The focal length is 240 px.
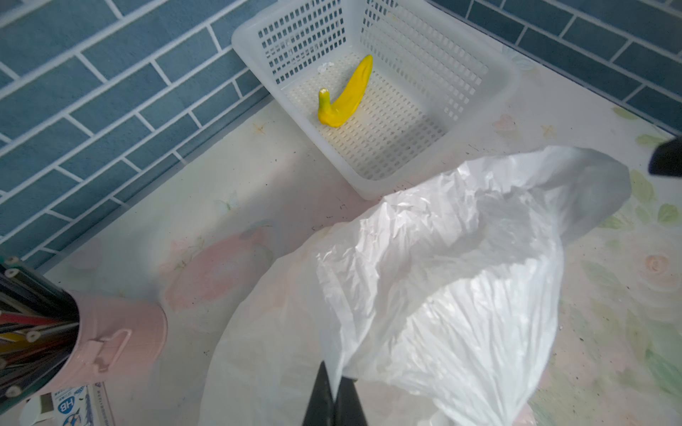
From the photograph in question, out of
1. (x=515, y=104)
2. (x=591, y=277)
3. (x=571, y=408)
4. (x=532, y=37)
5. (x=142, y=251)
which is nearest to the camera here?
(x=571, y=408)

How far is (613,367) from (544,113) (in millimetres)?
361

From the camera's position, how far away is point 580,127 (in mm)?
393

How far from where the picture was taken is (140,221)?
1.298 ft

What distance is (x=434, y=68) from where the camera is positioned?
38.2 cm

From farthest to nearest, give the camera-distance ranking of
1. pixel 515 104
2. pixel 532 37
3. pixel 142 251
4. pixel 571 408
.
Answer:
1. pixel 532 37
2. pixel 515 104
3. pixel 142 251
4. pixel 571 408

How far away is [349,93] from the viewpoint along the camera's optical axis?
0.40m

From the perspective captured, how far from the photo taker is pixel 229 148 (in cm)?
43.0

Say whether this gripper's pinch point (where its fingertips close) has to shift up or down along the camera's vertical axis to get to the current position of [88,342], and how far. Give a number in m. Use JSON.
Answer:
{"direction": "down", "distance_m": 0.050}

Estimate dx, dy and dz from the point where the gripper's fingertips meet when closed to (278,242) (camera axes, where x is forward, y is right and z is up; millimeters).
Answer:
(272, -81, 37)

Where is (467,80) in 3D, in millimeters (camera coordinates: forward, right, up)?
(353, 201, 210)

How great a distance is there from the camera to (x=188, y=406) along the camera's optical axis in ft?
0.99

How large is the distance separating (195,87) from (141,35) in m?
0.09

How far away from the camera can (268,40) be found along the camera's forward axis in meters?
0.40

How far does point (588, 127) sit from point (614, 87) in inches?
5.55

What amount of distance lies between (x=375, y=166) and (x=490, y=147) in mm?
193

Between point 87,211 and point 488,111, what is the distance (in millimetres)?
613

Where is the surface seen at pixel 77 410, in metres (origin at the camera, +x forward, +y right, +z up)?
(0.302, -0.324, -0.210)

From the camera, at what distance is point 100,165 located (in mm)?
363

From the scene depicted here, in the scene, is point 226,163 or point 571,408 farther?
point 226,163

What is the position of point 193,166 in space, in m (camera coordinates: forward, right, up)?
(0.422, -0.244, 0.109)

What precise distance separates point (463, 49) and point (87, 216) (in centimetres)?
63.6

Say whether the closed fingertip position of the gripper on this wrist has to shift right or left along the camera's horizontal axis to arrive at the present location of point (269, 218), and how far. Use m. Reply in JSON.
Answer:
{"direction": "left", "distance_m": 0.100}

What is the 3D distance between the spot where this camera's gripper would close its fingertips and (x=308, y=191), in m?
0.32

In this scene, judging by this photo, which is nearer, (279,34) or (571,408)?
(571,408)

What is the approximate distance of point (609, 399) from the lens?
27.4 cm
